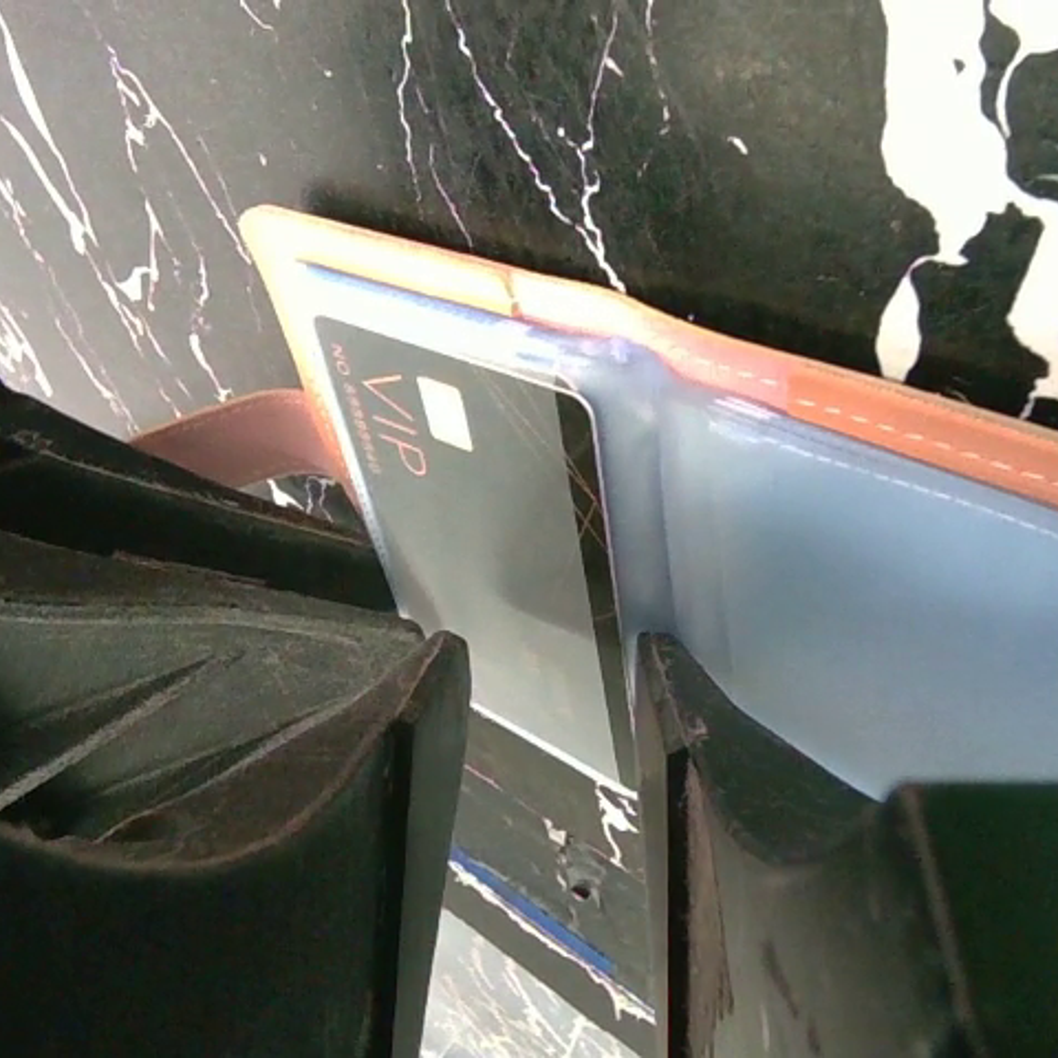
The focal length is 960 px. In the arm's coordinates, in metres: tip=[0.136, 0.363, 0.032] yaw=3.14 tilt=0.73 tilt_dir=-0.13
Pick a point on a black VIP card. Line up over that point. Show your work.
Black VIP card: at (466, 435)
Going straight down, the gripper lands at: (569, 629)
Gap right in the picture ≈ -0.019 m
Gap up in the picture ≈ 0.031 m
Picture right, in the arm's axes = (cos(yaw), sin(yaw)) = (cos(3.14), sin(3.14)) = (-1.000, 0.002)
Picture up, in the arm's axes = (-sin(yaw), cos(yaw)) = (-0.002, -1.000)
Move = gap right × picture right + gap up × picture up = -0.019 × (-1.000, 0.002) + 0.031 × (-0.002, -1.000) = (0.019, -0.031) m
Goal = tip + move = (0.136, 0.363) + (0.019, -0.031) = (0.155, 0.332) m
Length of the move = √(0.019² + (-0.031)²) = 0.036 m
Already lined up (within 0.02 m)? 0.036 ≥ 0.02, so no
